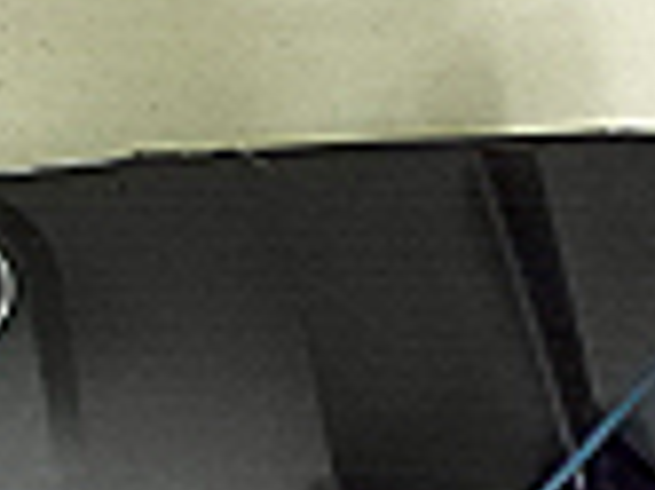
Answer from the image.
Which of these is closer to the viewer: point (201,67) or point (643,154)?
Closer: point (643,154)
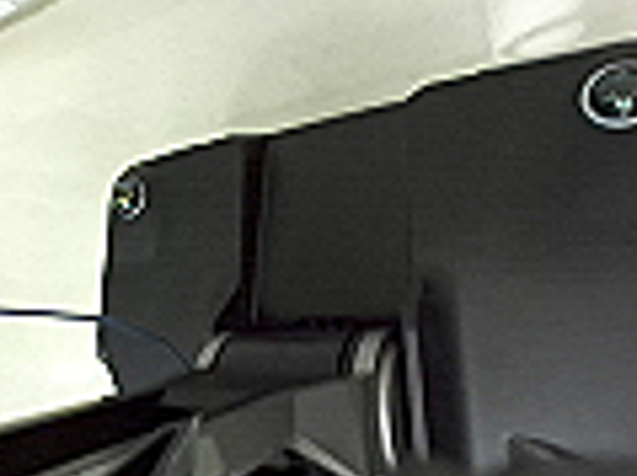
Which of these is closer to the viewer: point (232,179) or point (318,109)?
Closer: point (232,179)
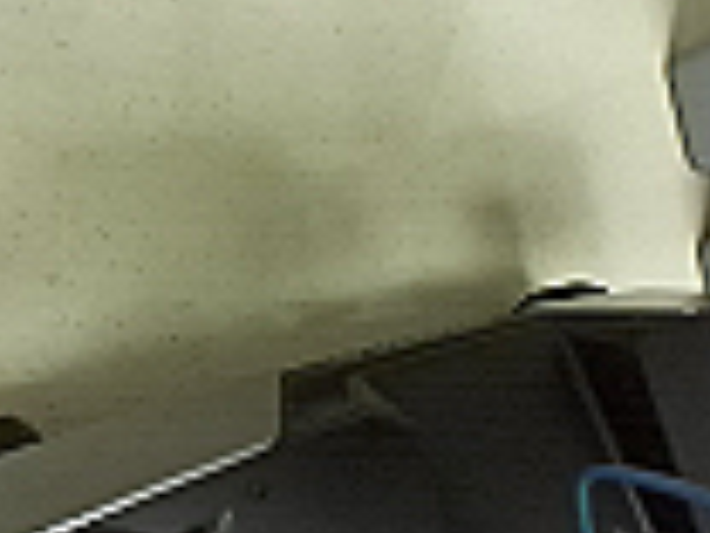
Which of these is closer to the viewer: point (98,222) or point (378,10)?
Closer: point (98,222)
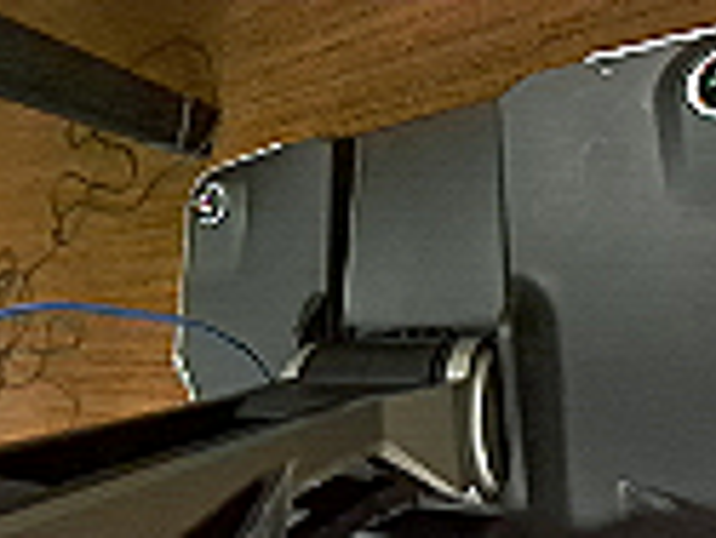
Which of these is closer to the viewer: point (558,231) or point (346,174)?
Closer: point (558,231)
